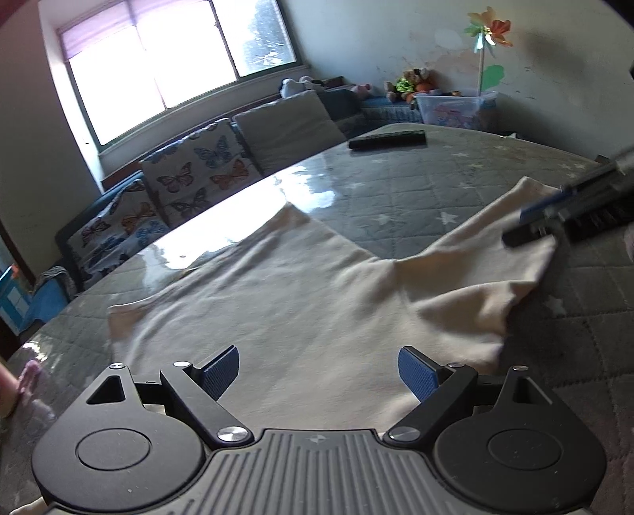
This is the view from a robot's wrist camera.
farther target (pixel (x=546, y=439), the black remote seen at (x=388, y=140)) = the black remote seen at (x=388, y=140)
